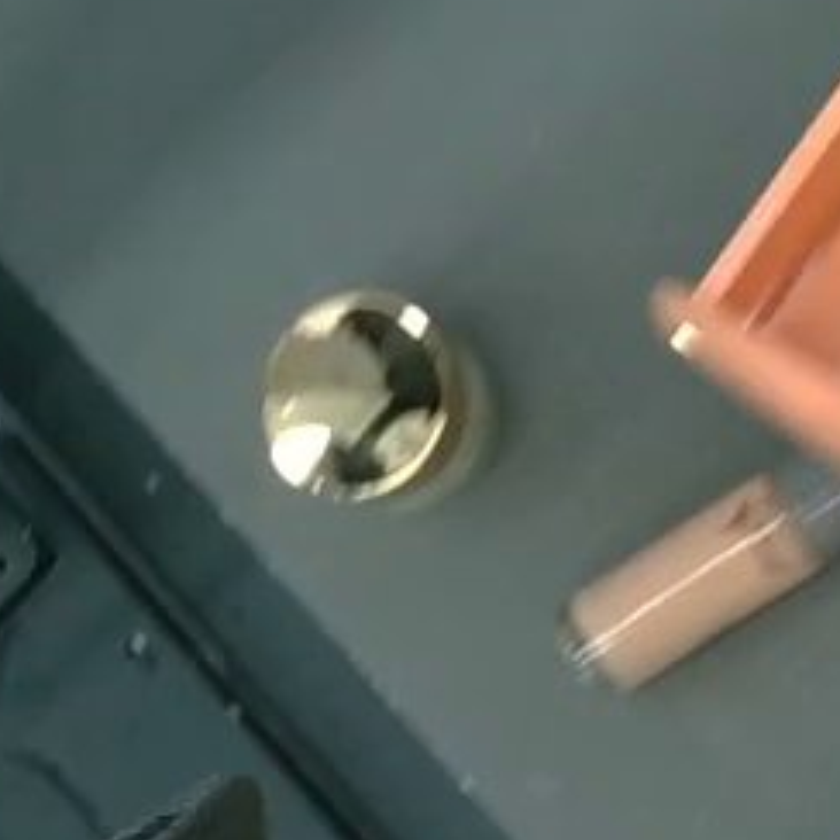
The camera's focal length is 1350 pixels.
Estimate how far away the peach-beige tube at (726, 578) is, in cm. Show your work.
True size ≈ 3.0 cm
Edges: (690, 521), (749, 614)
Size in pixels = sqrt((749 - 690)^2 + (614 - 521)^2) = 110 px
Distance from the camera = focal length * true size / size in pixels = 1350 * 3.0 / 110 = 36.8 cm
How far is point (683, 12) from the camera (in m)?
0.400
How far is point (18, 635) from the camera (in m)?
0.438
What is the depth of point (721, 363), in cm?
19.2
